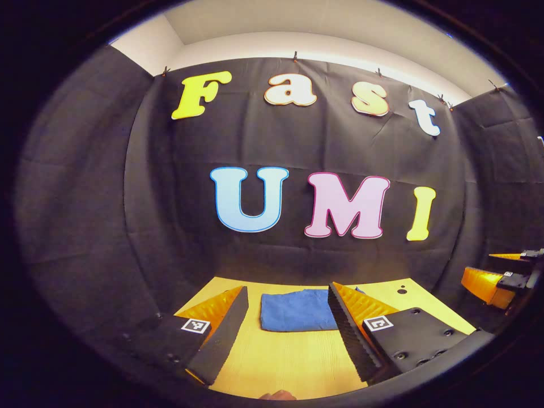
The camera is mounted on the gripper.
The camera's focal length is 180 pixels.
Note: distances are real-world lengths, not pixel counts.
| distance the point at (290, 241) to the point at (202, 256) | 410 millimeters |
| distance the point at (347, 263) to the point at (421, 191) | 531 millimeters |
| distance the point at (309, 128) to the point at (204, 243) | 710 millimeters |
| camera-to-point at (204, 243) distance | 750 millimeters |
